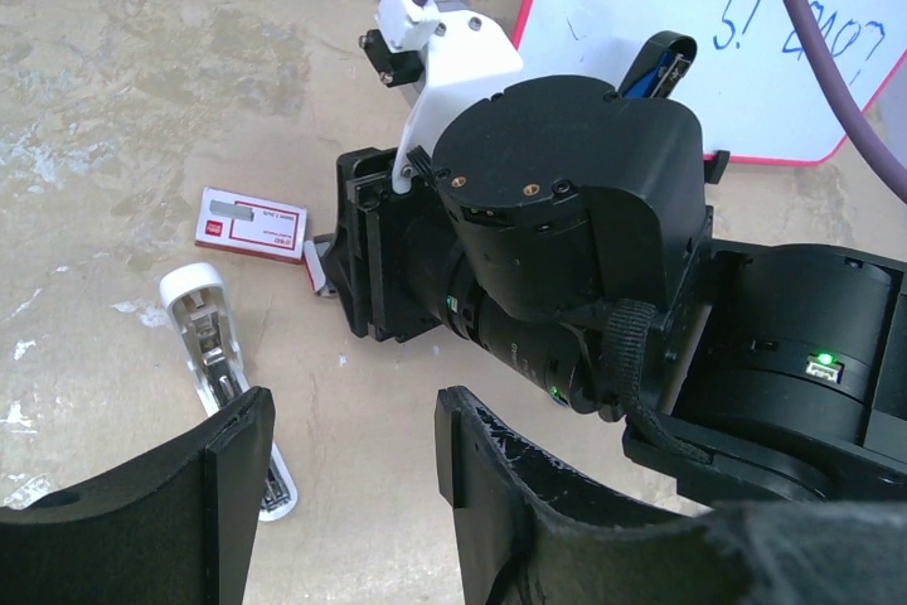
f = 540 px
Question: Please tell me how long the red-and-white box is.
A: 30.0 centimetres
B: 14.2 centimetres
C: 6.7 centimetres
D: 63.3 centimetres
Answer: C: 6.7 centimetres

Question: Quick one: is the red-and-white box under 9 centimetres wide?
A: No
B: Yes
Answer: B: Yes

